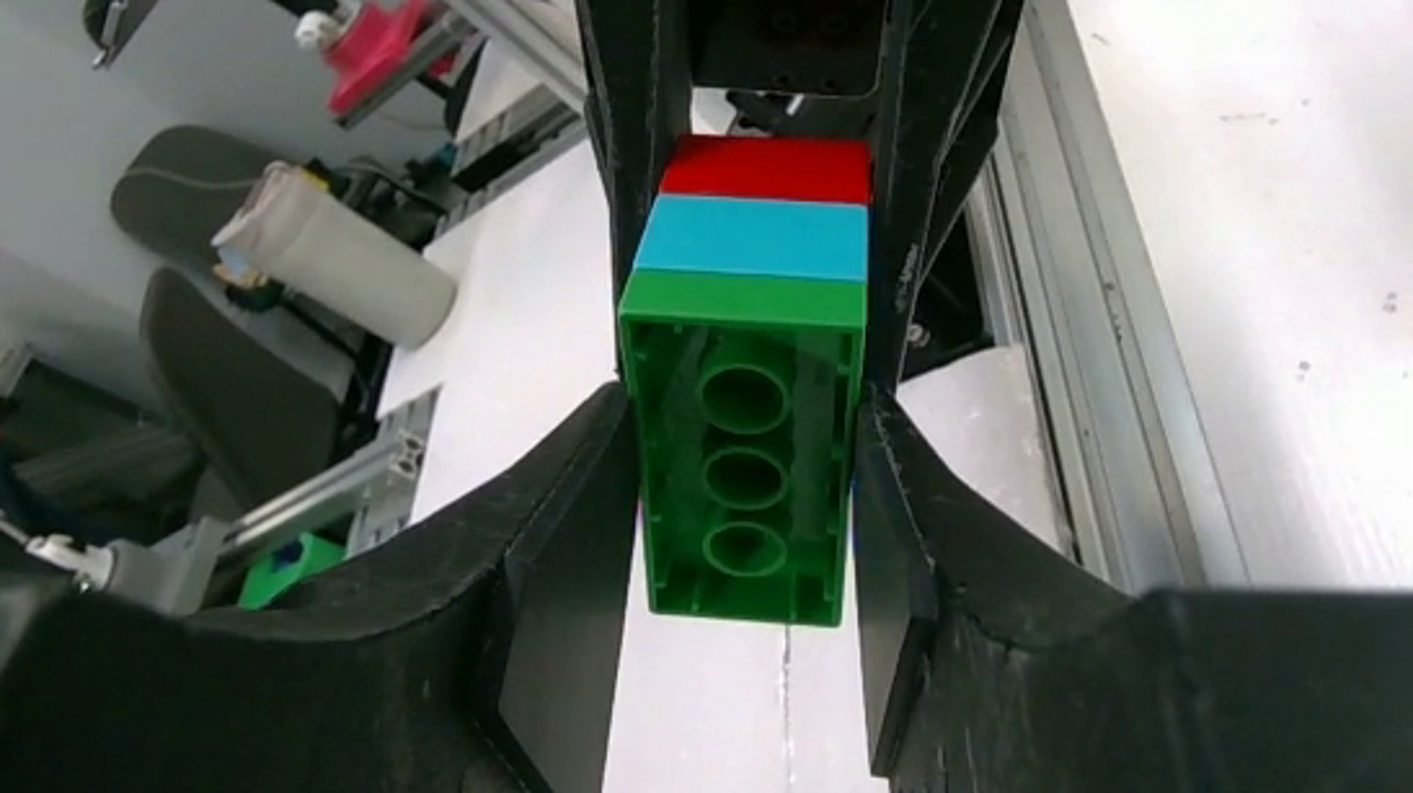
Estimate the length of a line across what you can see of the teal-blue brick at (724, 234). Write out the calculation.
Real size ≈ 3.1 cm
Opposite edges: (646, 230), (867, 244)
Apparent size = √((867 − 646)² + (244 − 230)²) = 221 px
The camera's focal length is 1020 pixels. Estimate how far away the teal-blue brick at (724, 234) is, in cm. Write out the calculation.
Distance from the camera = focal length × real size / apparent size = 1020 × 3.1 / 221 = 14.3 cm
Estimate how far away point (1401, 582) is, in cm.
34.3
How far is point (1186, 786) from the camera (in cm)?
3.3
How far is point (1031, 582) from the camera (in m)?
0.08
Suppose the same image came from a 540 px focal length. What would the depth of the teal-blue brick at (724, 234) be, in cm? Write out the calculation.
Distance from the camera = focal length × real size / apparent size = 540 × 3.1 / 221 = 7.6 cm
